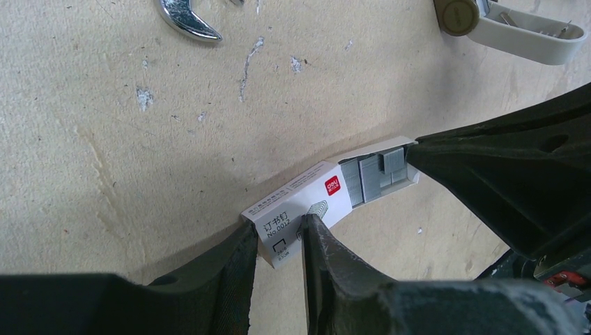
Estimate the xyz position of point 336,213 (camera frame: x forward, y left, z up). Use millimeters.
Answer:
(160, -19, -23)

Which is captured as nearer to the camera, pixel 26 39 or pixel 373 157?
pixel 26 39

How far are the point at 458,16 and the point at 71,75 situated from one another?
21.1 centimetres

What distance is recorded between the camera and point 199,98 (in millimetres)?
125

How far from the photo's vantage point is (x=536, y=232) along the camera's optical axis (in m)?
0.138

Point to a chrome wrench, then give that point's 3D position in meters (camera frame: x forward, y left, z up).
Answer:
[187,17], at (0.112, 0.043, 0.058)

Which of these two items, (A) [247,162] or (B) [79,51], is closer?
(B) [79,51]

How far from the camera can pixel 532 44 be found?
0.171m

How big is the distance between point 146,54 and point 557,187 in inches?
6.74

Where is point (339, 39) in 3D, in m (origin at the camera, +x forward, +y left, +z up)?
(0.159, -0.021, 0.070)

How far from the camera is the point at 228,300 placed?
0.079 meters

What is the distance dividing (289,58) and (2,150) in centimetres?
11.4

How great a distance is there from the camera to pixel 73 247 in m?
0.110

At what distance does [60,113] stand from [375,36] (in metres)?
0.156

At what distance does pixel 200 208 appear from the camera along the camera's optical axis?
13.4 cm

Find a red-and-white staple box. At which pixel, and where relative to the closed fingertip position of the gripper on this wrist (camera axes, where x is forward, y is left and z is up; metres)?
(307, 206), offset (-0.001, -0.011, 0.007)

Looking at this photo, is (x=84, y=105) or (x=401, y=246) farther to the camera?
(x=401, y=246)

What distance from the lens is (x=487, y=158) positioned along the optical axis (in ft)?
0.448

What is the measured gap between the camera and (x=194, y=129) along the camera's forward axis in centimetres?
12.6
